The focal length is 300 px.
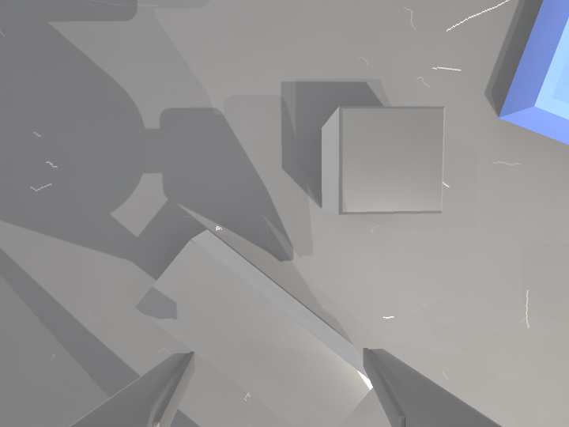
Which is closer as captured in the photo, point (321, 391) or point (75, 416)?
point (321, 391)

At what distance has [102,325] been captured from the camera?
14.7 cm

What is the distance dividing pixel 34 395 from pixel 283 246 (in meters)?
0.14

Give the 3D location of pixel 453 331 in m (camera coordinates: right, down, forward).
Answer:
(0.087, 0.061, 0.155)

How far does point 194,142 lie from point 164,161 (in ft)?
0.06

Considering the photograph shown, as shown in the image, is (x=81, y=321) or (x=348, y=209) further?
(x=81, y=321)

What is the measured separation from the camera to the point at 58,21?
0.14 metres

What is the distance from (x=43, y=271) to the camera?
144 mm

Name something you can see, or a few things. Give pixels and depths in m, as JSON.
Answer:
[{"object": "block", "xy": [257, 334], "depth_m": 0.119}]

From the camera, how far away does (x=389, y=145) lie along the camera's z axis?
0.11 metres

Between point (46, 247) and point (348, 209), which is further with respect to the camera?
point (46, 247)

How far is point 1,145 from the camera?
139 mm

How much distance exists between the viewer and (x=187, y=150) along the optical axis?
0.468 feet

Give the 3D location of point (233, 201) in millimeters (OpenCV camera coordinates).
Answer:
(-25, -6, 145)

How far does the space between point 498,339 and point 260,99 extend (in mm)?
172

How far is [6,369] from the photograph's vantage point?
0.15 metres

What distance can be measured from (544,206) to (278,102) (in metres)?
0.14

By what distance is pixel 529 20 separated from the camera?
14.5cm
